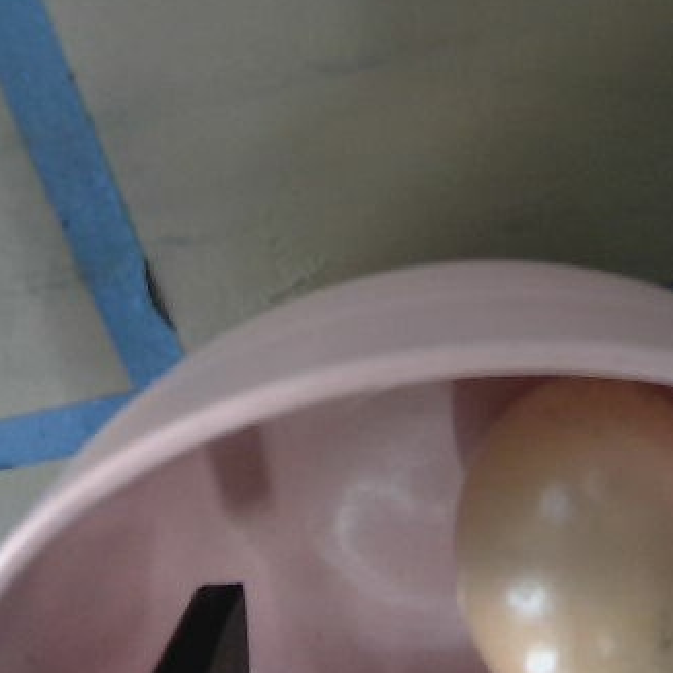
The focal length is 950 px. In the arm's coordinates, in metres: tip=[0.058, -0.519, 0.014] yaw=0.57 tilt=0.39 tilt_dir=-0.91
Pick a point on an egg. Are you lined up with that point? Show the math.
Egg: at (599, 552)
Where the gripper would land: (503, 614)
Offset right in the picture ≈ 0.009 m
Offset up in the picture ≈ 0.033 m
Picture right, in the arm's axes = (cos(yaw), sin(yaw)) = (cos(0.57), sin(0.57)) = (0.842, 0.540)
Picture up, in the arm's axes = (-sin(yaw), cos(yaw)) = (-0.540, 0.842)
Move = offset right × picture right + offset up × picture up = 0.009 × (0.842, 0.540) + 0.033 × (-0.540, 0.842) = (-0.010, 0.033) m
Target = tip + move = (0.058, -0.519) + (-0.010, 0.033) = (0.048, -0.486) m
Distance to move = √((-0.010)² + 0.033²) = 0.034 m
Lined up (within 0.02 m)? 0.034 ≥ 0.02, so no
